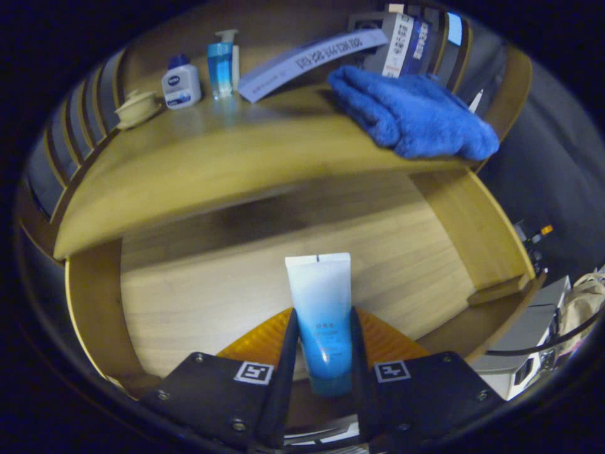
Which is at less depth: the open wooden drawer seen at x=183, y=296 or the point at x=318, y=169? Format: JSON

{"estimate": "point at x=318, y=169"}

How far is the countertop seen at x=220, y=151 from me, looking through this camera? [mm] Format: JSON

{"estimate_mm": 163}

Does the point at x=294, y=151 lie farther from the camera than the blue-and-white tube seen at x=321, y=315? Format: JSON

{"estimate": true}

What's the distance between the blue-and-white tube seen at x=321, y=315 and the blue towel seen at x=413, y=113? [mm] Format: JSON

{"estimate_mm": 194}

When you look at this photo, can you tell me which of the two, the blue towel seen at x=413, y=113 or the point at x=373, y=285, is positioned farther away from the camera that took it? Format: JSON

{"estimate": "point at x=373, y=285"}

